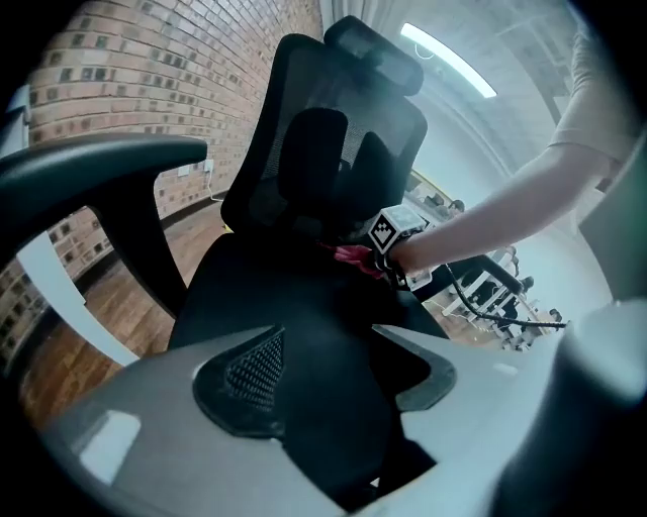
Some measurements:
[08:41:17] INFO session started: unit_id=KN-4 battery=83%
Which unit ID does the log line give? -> The unit ID in the log line is KN-4.
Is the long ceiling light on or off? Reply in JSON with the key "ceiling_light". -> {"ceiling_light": "on"}
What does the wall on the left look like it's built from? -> It looks like it's built from bricks.
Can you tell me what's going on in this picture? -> A black office chair with a headrest stands in a room with a brick wall and a wood-look floor. Someone's bare arm reaches in from the right toward the chair, with a device bearing a black-and-white marker at the wrist. The two dark fingers of a gripper show at the bottom of the view.
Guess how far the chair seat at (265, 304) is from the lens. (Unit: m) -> about 0.207m
